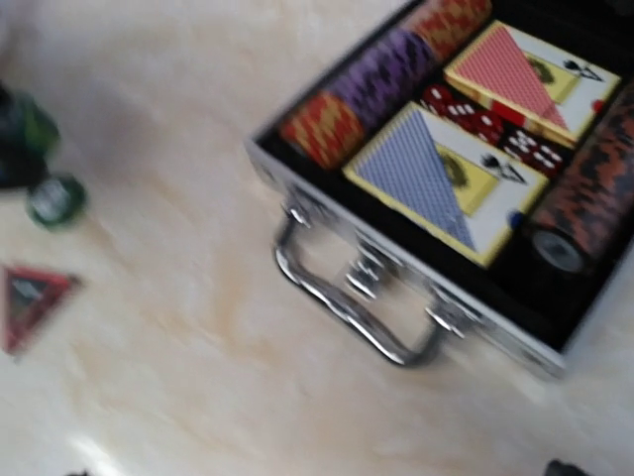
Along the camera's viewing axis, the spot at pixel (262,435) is 9.5 in out.
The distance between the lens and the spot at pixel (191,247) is 11.8 in.
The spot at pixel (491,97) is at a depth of 11.2 in.
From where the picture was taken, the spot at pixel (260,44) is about 15.0 in away.
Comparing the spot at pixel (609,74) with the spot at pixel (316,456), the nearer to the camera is the spot at pixel (316,456).
